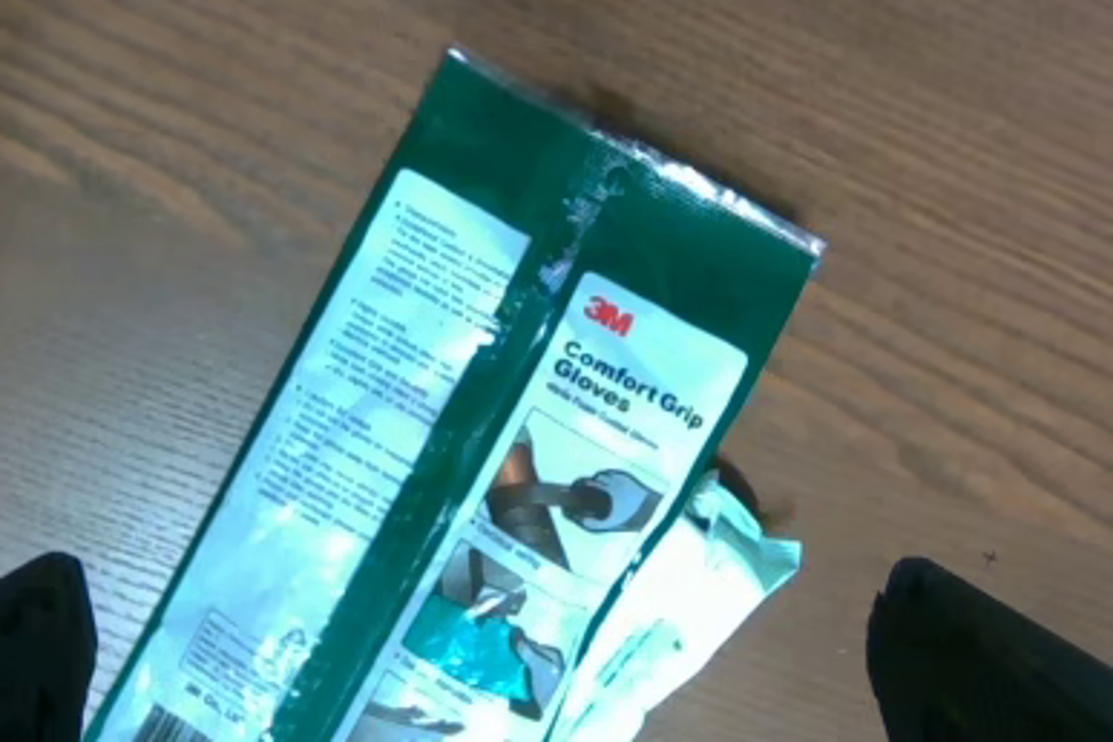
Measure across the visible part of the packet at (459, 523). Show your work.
True size ≈ 13.0 cm
Edges: (259, 417), (612, 604)
Size in pixels = √((612 - 259)² + (604 - 417)²) = 399 px
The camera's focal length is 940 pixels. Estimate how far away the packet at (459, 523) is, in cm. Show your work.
Depth = focal length · true size / size in pixels = 940 · 13.0 / 399 = 30.6 cm
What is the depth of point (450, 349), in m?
0.30
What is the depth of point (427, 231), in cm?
30.7
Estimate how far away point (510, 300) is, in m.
0.30
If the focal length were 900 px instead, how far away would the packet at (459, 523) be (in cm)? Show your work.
Depth = focal length · true size / size in pixels = 900 · 13.0 / 399 = 29.3 cm
